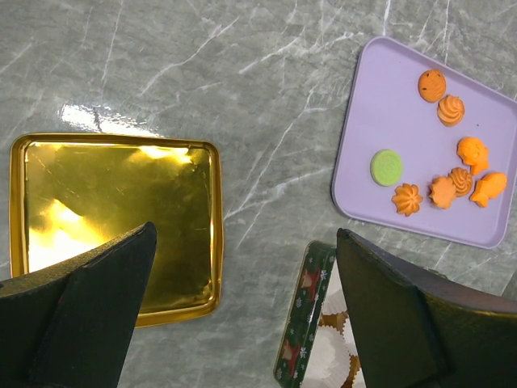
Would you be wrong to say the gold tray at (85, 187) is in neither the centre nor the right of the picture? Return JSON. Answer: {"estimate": "no"}
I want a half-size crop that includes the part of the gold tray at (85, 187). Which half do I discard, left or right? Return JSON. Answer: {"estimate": "right"}
